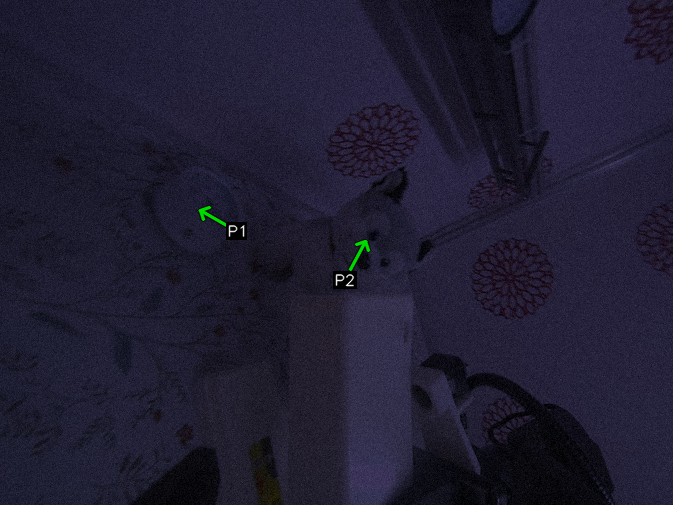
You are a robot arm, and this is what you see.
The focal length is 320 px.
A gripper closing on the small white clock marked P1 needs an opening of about 9.5 cm.
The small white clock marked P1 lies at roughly 34.9 cm from the camera.
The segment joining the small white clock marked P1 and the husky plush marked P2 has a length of 18.5 cm.
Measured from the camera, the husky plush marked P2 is 38.2 cm away.
